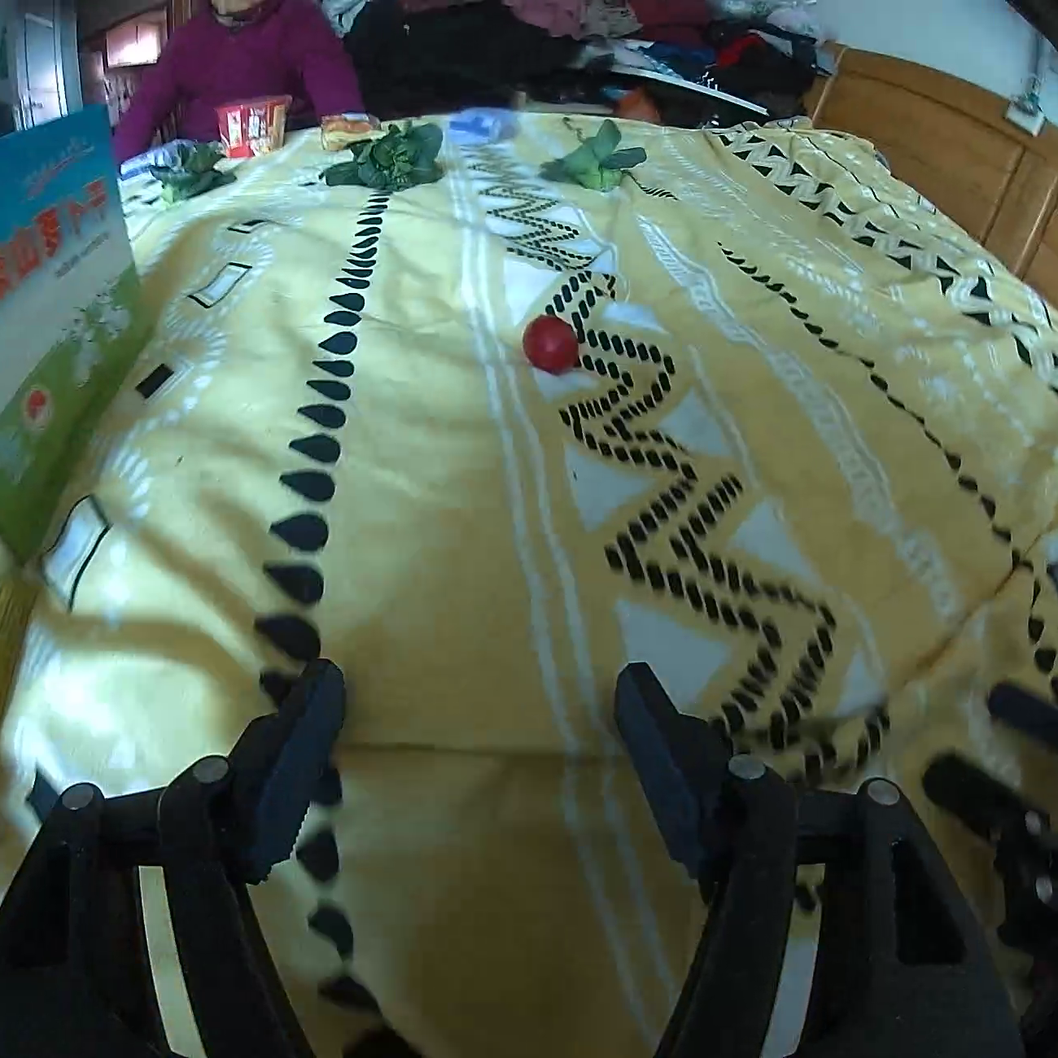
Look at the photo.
Any idea how wide the red fruit is? Round it.

roughly 0.03 m

what is distance of the red fruit to the camera
Round it.

roughly 0.22 m

